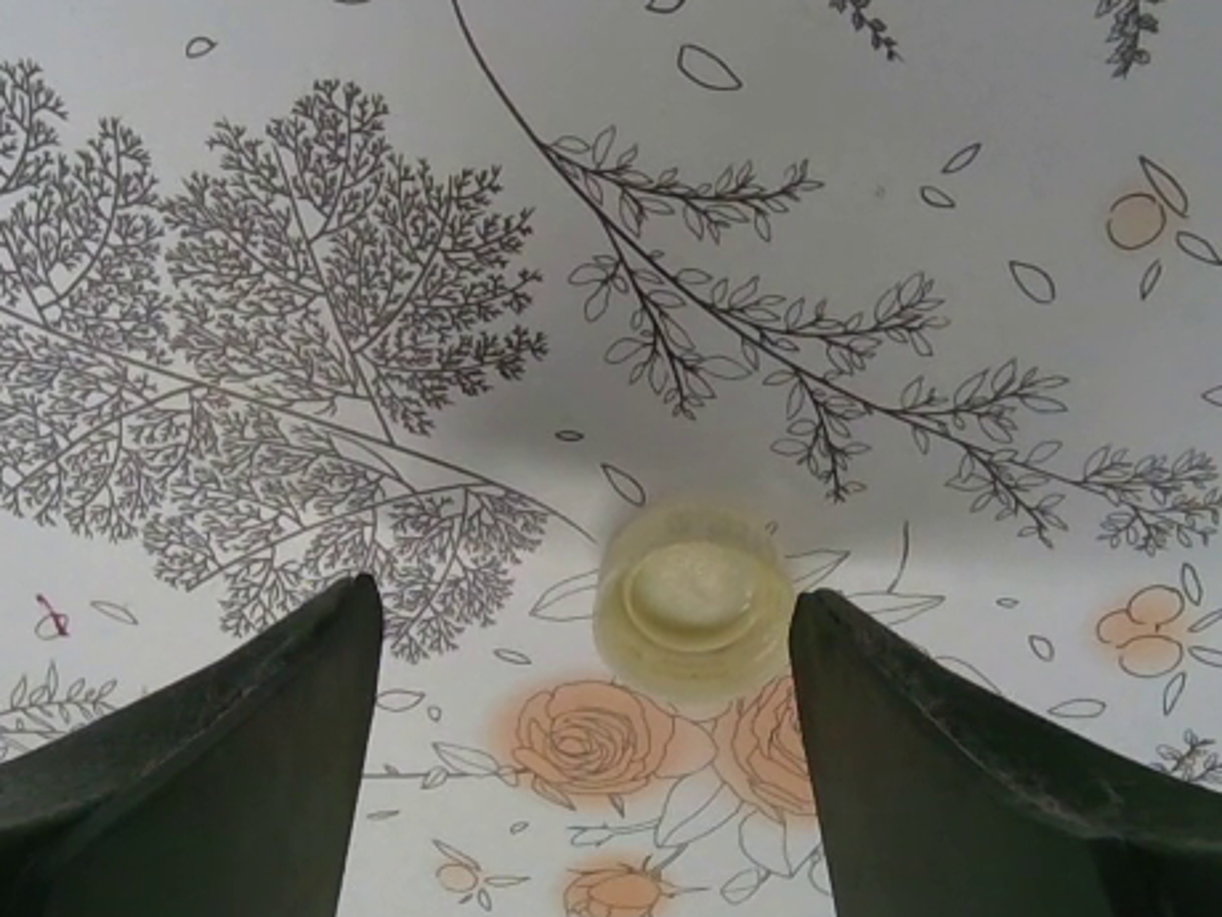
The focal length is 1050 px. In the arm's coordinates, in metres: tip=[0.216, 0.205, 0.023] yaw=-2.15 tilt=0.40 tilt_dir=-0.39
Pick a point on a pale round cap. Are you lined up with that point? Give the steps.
Pale round cap: pixel (694, 594)
Going straight down, the gripper lands at: (591, 550)
Offset right in the image: about 0.016 m
Offset up in the image: about -0.008 m
Image right, in the arm's axes = (cos(yaw), sin(yaw)) = (cos(-2.15), sin(-2.15)) = (-0.547, -0.837)
Image up, in the arm's axes = (-sin(yaw), cos(yaw)) = (0.837, -0.547)
Move = offset right * image right + offset up * image up = 0.016 * (-0.547, -0.837) + (-0.008) * (0.837, -0.547) = (-0.015, -0.009) m
Goal = tip + move = (0.216, 0.205) + (-0.015, -0.009) = (0.201, 0.196) m
Length of the move = sqrt((-0.015)^2 + (-0.009)^2) = 0.017 m
Lined up (within 0.02 m)? 0.017 < 0.02, so yes
